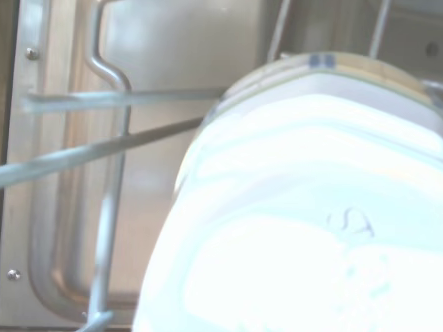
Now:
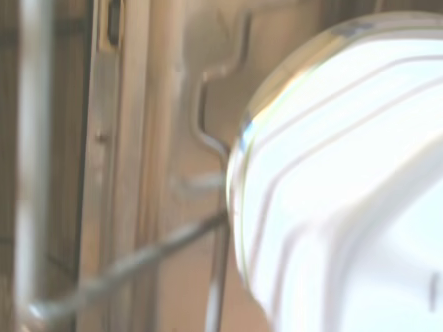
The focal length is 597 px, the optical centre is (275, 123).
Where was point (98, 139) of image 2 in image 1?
[29, 56]
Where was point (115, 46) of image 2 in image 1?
out of view
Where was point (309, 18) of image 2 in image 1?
out of view
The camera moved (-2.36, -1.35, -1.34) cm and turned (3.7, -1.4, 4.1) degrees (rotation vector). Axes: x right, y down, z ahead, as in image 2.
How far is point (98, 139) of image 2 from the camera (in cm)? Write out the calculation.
Match in image 1: (29, 56)
Lens distortion: small
Corrected for the turn = (29, 56) rotated by (-3.7, 1.4, -4.1) degrees = (44, 112)
Parallax in x = 44 - 98 = -54 px
Pixels from centre = 44 - 275 = -231 px
Depth = (focal length · move right - pixels from centre · move ahead) / parallax = (597 · (-2.36) - (-231) · (-1.34)) / (-54) = (-1408.92 - 309.54) / (-54) = -1718.46 / (-54) = 31.8 cm
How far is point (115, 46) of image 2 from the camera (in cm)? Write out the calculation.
Match in image 1: out of view, so can't triangulate
Depth by eye ≈ 31.8 cm
